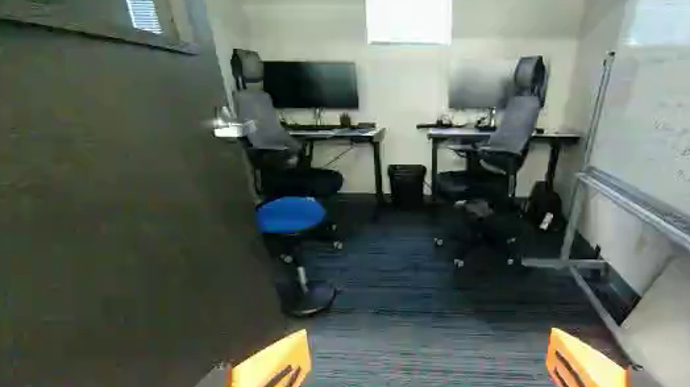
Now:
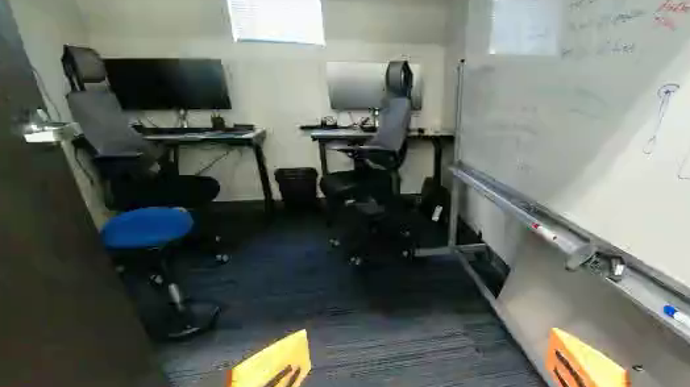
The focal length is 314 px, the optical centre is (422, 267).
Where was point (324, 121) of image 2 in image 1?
[440, 120]
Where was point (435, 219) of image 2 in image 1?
[543, 227]
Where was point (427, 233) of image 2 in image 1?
[536, 242]
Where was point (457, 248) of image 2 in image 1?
[571, 262]
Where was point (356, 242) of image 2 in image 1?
[460, 244]
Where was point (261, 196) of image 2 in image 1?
[373, 190]
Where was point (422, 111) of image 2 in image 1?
[544, 110]
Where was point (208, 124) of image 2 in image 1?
[337, 122]
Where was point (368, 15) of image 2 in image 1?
[498, 10]
